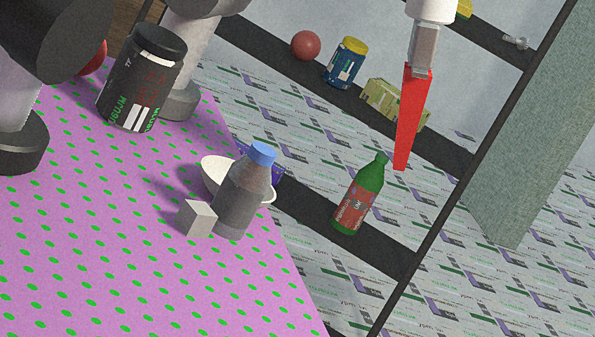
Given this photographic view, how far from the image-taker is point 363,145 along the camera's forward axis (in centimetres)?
466.7

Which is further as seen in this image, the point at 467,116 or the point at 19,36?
the point at 467,116

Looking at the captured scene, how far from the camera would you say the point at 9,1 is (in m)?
1.420

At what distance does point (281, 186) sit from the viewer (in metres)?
3.270

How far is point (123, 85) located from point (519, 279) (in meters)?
2.753

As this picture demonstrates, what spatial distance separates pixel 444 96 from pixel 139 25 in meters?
3.537

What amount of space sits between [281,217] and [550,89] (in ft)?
3.379

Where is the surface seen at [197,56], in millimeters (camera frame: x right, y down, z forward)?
(-122, -136, 1818)

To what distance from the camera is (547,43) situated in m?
2.942

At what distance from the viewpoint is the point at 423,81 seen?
1.669 metres

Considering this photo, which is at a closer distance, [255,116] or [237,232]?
[237,232]

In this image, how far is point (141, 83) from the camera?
1.703m

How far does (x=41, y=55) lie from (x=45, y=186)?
6.11 inches

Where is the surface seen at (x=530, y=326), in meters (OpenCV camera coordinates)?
(0.630, 0.427, 4.027)

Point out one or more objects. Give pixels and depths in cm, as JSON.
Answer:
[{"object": "jar", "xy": [142, 78], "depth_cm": 170.0}, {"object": "block", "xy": [196, 219], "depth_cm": 155.8}]

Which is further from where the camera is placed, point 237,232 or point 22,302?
point 237,232

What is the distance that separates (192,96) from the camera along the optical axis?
1832 mm

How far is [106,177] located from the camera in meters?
1.598
